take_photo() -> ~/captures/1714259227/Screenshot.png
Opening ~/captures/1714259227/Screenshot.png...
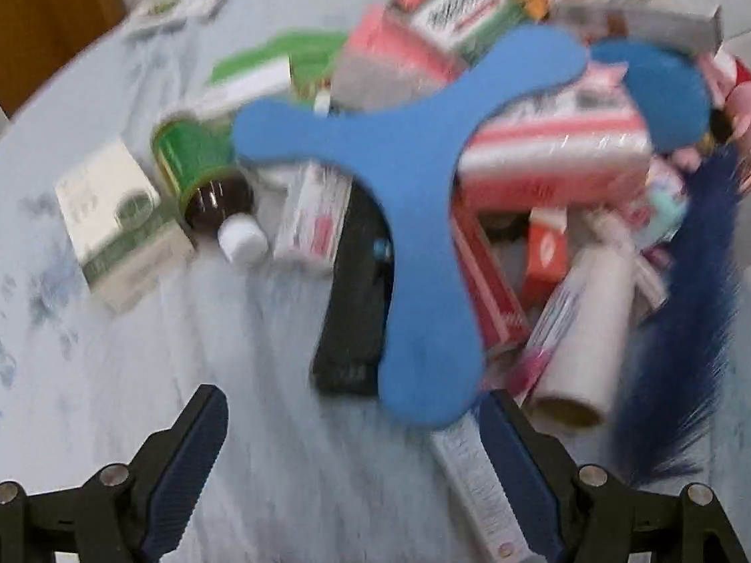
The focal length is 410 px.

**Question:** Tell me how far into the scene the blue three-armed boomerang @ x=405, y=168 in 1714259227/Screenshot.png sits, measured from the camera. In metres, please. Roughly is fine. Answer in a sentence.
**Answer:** The distance between the lens and the blue three-armed boomerang @ x=405, y=168 in 1714259227/Screenshot.png is 0.22 m.

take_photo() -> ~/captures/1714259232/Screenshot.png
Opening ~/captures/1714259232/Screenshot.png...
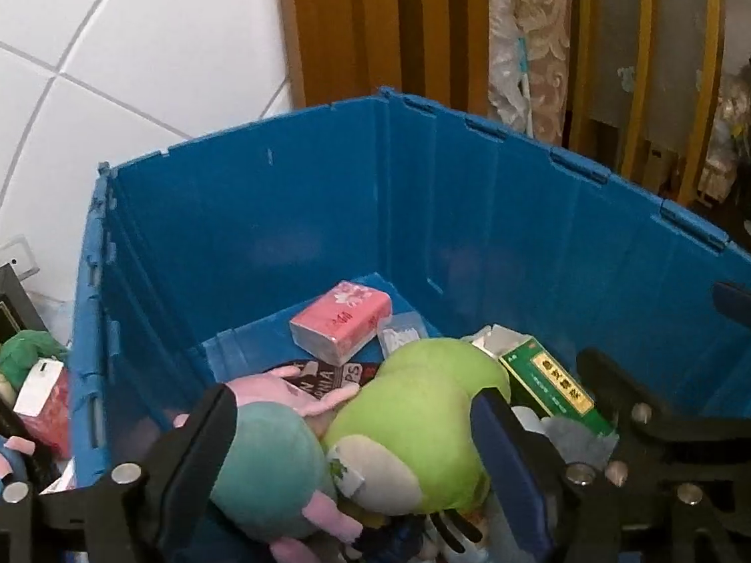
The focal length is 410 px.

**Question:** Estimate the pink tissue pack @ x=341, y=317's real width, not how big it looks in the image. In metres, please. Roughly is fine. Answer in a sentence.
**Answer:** In reality, the pink tissue pack @ x=341, y=317 is 0.13 m wide.

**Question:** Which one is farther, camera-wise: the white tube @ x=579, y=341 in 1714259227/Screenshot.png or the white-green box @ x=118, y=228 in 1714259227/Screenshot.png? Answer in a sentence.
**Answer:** As for the white tube @ x=579, y=341 in 1714259227/Screenshot.png and the white-green box @ x=118, y=228 in 1714259227/Screenshot.png, the farther away is the white-green box.

